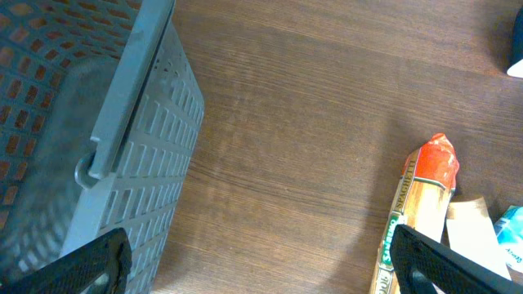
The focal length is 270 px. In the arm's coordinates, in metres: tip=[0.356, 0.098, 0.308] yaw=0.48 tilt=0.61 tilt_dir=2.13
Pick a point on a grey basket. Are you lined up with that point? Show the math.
Grey basket: pixel (68, 117)
Spot straight below the gripper: (273, 201)
Offset right in the image ≈ -0.323 m
Offset up in the image ≈ 0.125 m
Image right, in the arm's axes = (cos(yaw), sin(yaw)) = (cos(0.48), sin(0.48)) = (0.887, 0.462)
Image up, in the arm's axes = (-sin(yaw), cos(yaw)) = (-0.462, 0.887)
Move = offset right * image right + offset up * image up = -0.323 * (0.887, 0.462) + 0.125 * (-0.462, 0.887) = (-0.344, -0.038) m
New position = tip + move = (0.356, 0.098) + (-0.344, -0.038) = (0.012, 0.060) m
Distance to move = sqrt((-0.344)^2 + (-0.038)^2) = 0.346 m
Lined up (within 0.02 m)? 0.346 >= 0.02, so no
